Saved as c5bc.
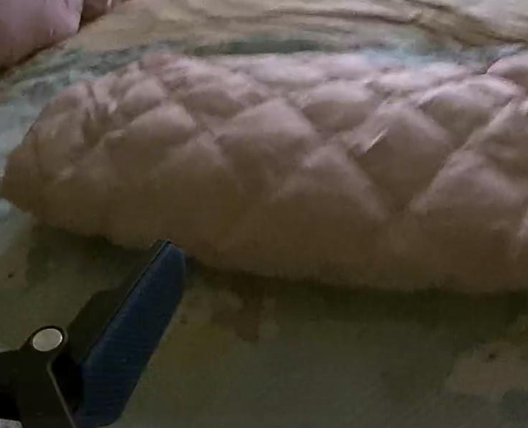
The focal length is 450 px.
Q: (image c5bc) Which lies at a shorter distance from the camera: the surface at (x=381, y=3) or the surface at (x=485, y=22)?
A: The surface at (x=485, y=22)
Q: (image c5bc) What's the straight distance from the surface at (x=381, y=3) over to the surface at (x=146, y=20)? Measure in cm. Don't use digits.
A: Fifty-seven centimetres
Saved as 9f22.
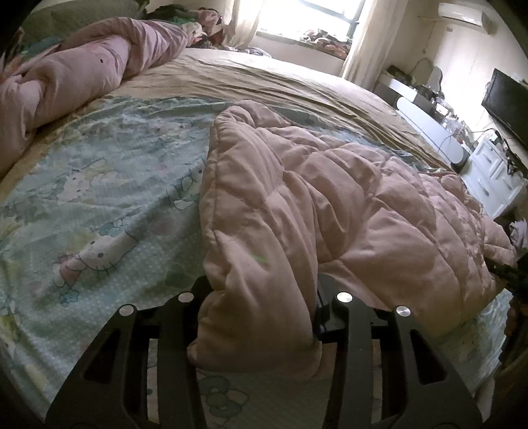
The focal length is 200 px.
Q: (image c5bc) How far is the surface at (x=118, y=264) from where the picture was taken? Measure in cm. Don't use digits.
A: Thirty-eight centimetres
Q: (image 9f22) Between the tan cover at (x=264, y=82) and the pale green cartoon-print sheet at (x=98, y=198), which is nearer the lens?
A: The pale green cartoon-print sheet
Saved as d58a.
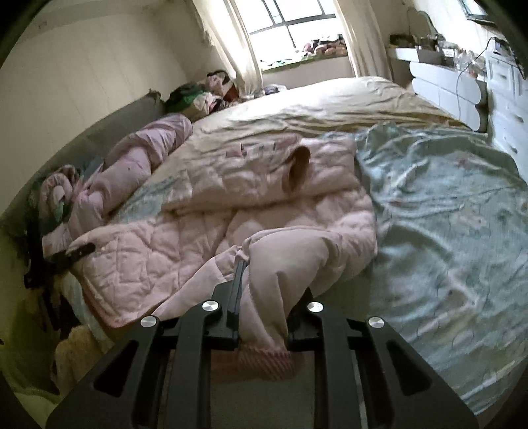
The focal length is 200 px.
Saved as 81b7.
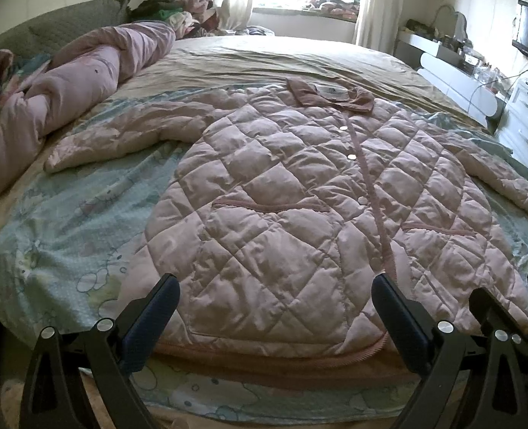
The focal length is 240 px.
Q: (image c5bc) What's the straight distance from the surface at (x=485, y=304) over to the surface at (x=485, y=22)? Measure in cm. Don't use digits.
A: Sixty-seven centimetres
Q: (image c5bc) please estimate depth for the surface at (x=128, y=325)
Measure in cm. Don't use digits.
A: Nine centimetres
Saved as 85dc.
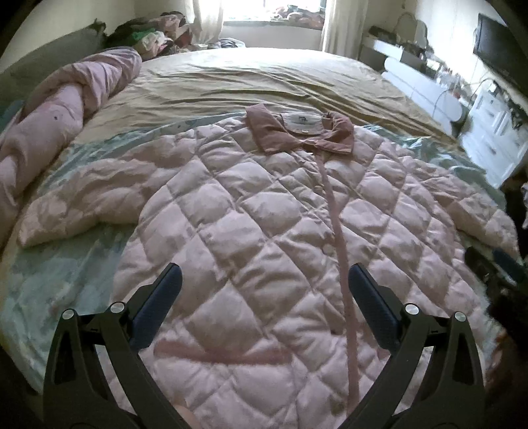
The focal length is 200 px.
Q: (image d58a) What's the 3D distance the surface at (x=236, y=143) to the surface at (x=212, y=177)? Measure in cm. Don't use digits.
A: Forty-three centimetres
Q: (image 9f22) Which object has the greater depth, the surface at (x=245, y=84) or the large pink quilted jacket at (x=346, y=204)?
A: The surface at (x=245, y=84)
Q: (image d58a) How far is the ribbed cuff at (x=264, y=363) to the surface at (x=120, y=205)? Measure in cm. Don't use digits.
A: One hundred eighteen centimetres
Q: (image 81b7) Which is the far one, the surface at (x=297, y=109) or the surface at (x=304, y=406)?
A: The surface at (x=297, y=109)
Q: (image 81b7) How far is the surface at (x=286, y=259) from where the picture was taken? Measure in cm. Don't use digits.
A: Twenty-three centimetres
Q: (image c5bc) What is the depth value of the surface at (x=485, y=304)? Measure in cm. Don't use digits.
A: Thirty centimetres
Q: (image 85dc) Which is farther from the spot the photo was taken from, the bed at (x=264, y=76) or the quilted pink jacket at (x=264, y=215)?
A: The bed
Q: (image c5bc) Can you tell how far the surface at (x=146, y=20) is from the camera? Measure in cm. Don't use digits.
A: Ninety-nine centimetres
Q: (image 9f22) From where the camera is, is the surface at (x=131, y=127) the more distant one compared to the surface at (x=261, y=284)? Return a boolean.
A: True
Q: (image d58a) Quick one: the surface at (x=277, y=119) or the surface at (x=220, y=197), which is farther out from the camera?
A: The surface at (x=277, y=119)
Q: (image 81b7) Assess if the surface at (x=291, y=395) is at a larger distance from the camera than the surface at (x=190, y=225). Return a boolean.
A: False
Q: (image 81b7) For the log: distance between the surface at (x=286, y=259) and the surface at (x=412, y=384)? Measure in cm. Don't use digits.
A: Twenty-one centimetres
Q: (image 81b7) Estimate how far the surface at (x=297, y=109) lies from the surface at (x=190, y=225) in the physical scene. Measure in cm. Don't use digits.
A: Thirty-six centimetres
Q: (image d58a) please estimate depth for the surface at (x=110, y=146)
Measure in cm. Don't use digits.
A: One hundred thirty-three centimetres
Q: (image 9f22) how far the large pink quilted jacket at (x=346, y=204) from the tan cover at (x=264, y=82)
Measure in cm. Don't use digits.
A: Seventy-two centimetres
